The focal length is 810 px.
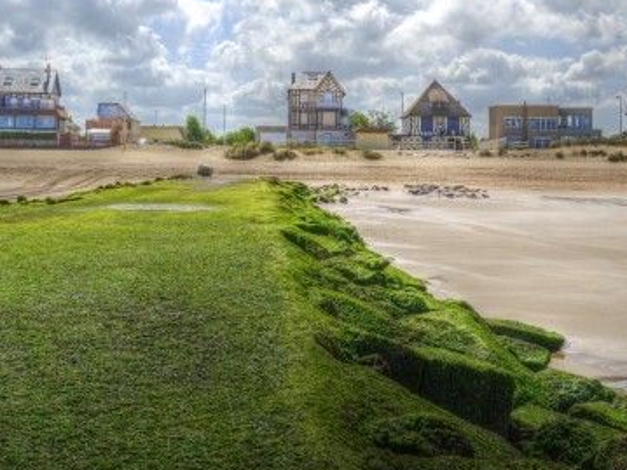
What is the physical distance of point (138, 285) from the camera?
5.16 m

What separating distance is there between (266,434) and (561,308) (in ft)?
21.3

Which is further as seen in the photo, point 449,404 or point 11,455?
point 449,404

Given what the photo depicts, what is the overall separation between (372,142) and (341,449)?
225 feet

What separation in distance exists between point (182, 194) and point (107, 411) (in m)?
14.0

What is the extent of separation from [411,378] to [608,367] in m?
2.74

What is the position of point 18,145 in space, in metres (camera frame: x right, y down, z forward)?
(-21.57, -6.53, 58.74)

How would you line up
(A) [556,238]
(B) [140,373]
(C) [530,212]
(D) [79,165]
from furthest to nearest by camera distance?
(D) [79,165], (C) [530,212], (A) [556,238], (B) [140,373]

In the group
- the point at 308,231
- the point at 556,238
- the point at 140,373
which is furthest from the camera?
the point at 556,238

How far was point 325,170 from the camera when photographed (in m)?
43.0

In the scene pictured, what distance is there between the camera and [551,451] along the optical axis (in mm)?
3941

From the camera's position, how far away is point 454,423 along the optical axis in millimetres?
3255

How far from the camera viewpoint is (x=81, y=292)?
16.3 feet

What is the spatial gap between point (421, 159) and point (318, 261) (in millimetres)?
41060

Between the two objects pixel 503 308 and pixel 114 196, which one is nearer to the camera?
pixel 503 308

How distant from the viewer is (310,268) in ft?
21.7

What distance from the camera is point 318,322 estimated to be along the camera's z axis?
436 cm

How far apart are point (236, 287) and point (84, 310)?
1013 mm

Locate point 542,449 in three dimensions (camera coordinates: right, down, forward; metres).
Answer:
(1.11, 1.04, 3.97)

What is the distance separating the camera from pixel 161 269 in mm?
5810

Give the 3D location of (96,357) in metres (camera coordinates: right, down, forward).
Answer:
(-0.96, 0.54, 3.62)

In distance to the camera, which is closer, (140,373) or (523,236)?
(140,373)

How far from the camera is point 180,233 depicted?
830 cm
